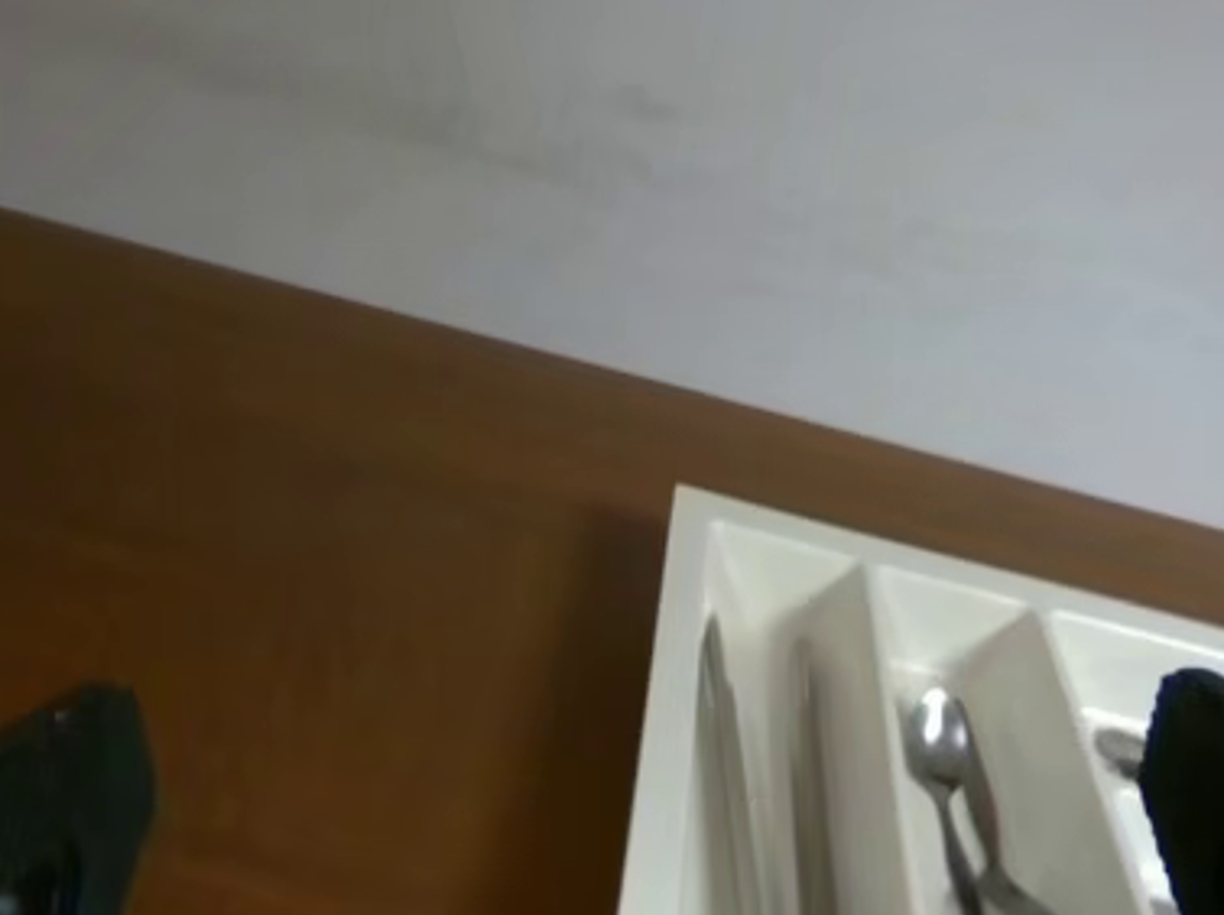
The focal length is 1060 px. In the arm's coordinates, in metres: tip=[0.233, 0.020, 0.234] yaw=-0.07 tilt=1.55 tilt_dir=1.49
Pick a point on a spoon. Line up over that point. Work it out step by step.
Spoon: at (946, 764)
Going straight down, the gripper lands: below the picture
Gap right in the picture ~ 0.188 m
Gap up in the picture ~ 0.241 m
Picture right, in the arm's axes = (cos(yaw), sin(yaw)) = (cos(-0.07), sin(-0.07)) = (0.998, -0.070)
Picture up, in the arm's axes = (-sin(yaw), cos(yaw)) = (0.070, 0.998)
Move = gap right * picture right + gap up * picture up = 0.188 * (0.998, -0.070) + 0.241 * (0.070, 0.998) = (0.204, 0.227) m
Target = tip + move = (0.233, 0.020) + (0.204, 0.227) = (0.437, 0.247) m
Distance to move = sqrt(0.204**2 + 0.227**2) = 0.305 m
Lined up before the move (within 0.02 m)? 0.305 >= 0.02, so no
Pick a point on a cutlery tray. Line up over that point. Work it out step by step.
Cutlery tray: at (1053, 653)
Going straight down, the gripper lands: below the picture
Gap right in the picture ~ 0.232 m
Gap up in the picture ~ 0.280 m
Picture right, in the arm's axes = (cos(yaw), sin(yaw)) = (cos(-0.07), sin(-0.07)) = (0.998, -0.070)
Picture up, in the arm's axes = (-sin(yaw), cos(yaw)) = (0.070, 0.998)
Move = gap right * picture right + gap up * picture up = 0.232 * (0.998, -0.070) + 0.280 * (0.070, 0.998) = (0.251, 0.263) m
Target = tip + move = (0.233, 0.020) + (0.251, 0.263) = (0.484, 0.283) m
Distance to move = sqrt(0.251**2 + 0.263**2) = 0.364 m
Lined up before the move (within 0.02 m)? 0.364 >= 0.02, so no
